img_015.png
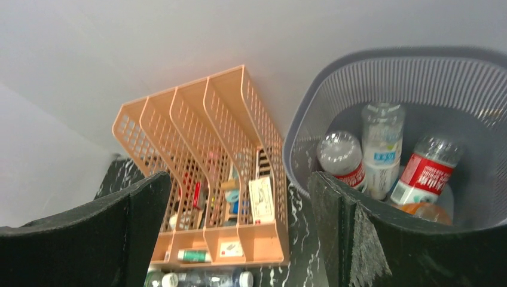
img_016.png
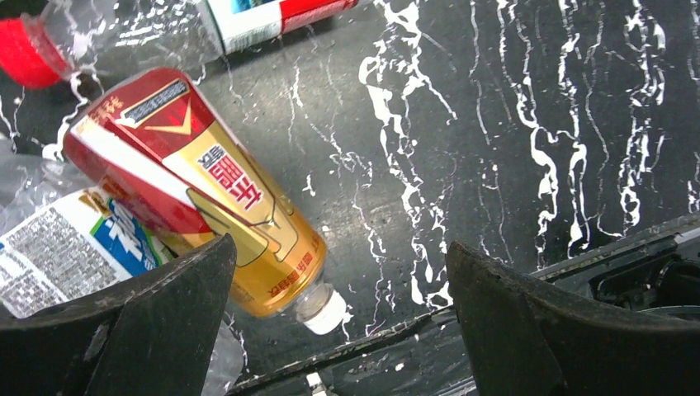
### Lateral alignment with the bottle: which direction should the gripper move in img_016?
left

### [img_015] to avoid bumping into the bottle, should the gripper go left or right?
left

